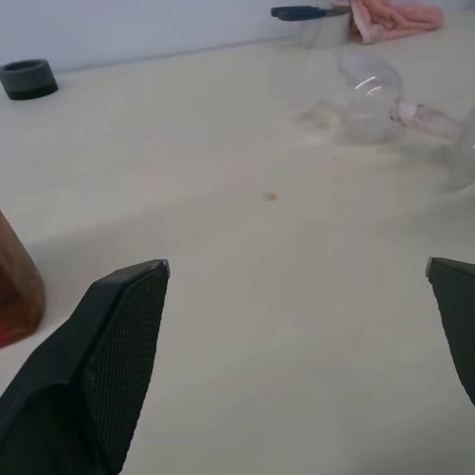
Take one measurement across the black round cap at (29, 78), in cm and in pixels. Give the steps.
Physical size: about 6.0 cm
Endpoints: (3, 85), (51, 73)
Apparent size = sqrt((51 - 3)^2 + (85 - 73)^2) = 49 px
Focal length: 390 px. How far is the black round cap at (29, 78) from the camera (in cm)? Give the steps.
Depth = focal length * physical size / apparent size = 390 * 6.0 / 49 = 47.8 cm
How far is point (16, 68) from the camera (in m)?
0.521
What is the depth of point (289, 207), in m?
0.276
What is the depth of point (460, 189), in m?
0.279
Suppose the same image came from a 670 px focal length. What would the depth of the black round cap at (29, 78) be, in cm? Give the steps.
Depth = focal length * physical size / apparent size = 670 * 6.0 / 49 = 82.0 cm
